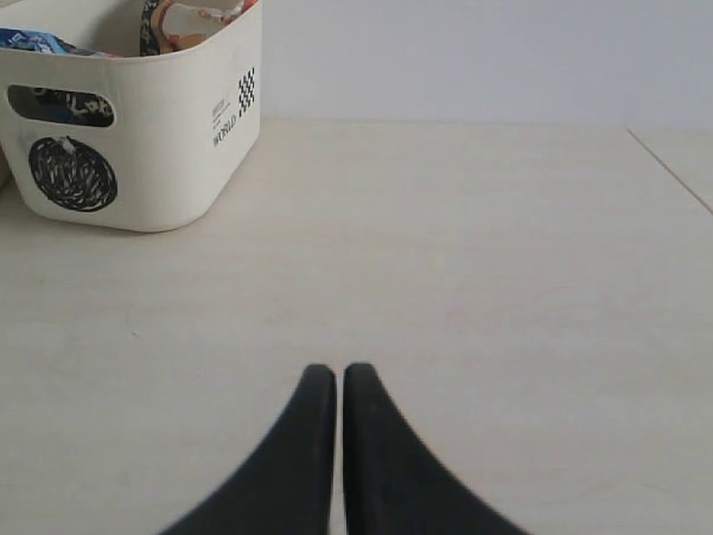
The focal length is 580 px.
> What depth does the camera see point (x=165, y=416) at? Measure in cm.
Point (x=165, y=416) sits about 32.3 cm away.
> how far is point (x=165, y=416) from point (x=134, y=37) in real life
Measure in cm.
Best guess: 41.7 cm.
> how far away is point (x=32, y=211) from the camera in this shot
Measure in cm.
That's 48.1 cm.
> I need to know which of point (x=604, y=516) and point (x=7, y=37) is farther from the camera.
I think point (x=7, y=37).
